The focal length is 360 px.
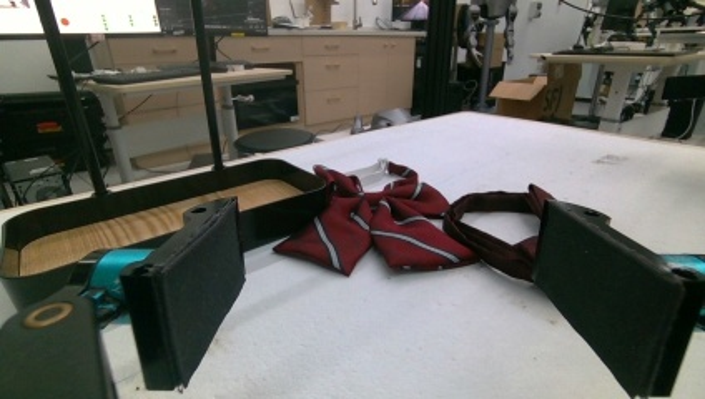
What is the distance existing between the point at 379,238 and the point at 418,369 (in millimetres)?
96

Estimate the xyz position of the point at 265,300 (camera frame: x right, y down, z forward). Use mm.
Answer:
(-50, 57, 204)

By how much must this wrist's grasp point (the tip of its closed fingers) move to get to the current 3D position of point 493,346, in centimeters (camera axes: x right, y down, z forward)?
(5.7, 6.3, 5.8)

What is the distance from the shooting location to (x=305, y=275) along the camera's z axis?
226 millimetres

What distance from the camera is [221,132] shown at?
2018 millimetres

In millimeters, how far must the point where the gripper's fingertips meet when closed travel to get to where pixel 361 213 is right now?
165

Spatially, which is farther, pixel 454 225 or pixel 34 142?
pixel 34 142

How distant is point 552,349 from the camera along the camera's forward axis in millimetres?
169

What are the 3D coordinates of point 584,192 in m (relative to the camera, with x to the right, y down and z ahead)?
(0.221, -0.007, 0.343)

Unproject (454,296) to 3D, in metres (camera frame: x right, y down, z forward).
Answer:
(0.058, 0.056, 0.205)

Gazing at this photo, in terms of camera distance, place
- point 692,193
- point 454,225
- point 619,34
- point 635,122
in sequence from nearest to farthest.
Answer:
point 454,225, point 692,193, point 635,122, point 619,34

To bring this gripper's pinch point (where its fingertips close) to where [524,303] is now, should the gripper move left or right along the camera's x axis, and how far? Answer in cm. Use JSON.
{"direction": "right", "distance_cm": 8.6}

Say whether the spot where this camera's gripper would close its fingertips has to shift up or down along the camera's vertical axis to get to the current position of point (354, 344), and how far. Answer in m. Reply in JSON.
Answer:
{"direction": "down", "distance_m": 0.063}

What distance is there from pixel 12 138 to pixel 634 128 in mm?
3470

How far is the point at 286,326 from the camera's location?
0.18m

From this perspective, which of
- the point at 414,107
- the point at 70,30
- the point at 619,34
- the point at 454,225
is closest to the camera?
the point at 454,225

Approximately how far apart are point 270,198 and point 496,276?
0.19 metres

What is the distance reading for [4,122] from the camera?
6.568 feet

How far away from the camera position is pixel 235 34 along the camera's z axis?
5.836 feet

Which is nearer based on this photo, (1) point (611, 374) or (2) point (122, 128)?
(1) point (611, 374)

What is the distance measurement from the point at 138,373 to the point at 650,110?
2.79 metres

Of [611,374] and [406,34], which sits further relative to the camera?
[406,34]

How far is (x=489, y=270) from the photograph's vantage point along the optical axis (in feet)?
0.75

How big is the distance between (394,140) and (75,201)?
378 millimetres

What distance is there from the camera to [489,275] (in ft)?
0.73

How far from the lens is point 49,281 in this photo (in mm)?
180
